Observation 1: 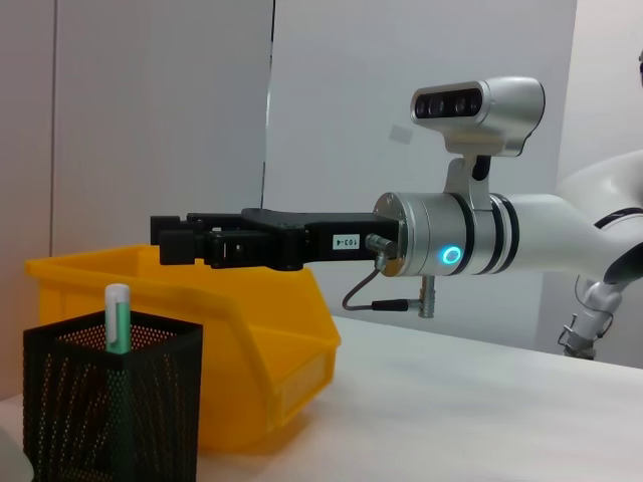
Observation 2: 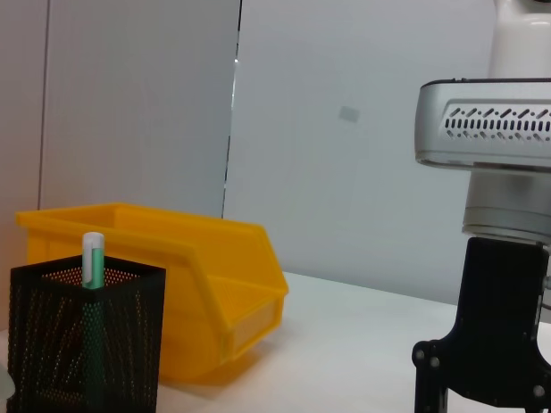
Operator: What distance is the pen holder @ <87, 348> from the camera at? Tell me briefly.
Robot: Depth: 13.0in.
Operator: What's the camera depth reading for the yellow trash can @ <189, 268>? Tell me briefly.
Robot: Depth: 16.9in.
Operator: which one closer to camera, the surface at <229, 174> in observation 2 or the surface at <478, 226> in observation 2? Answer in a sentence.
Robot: The surface at <478, 226> in observation 2 is in front.
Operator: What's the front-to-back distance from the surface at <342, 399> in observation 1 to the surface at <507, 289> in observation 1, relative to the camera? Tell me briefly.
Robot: Close to 10.2in.
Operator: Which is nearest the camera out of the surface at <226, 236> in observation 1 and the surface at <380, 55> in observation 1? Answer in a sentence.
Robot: The nearer one is the surface at <226, 236> in observation 1.
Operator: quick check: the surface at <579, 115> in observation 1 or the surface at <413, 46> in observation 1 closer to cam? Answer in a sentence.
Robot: The surface at <413, 46> in observation 1 is closer to the camera.
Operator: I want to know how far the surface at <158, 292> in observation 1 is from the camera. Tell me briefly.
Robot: 17.2in from the camera.
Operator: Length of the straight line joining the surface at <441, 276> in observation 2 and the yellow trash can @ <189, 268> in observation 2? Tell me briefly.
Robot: approx 20.6in
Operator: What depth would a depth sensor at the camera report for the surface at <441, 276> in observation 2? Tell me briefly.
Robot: Approximately 33.0in.
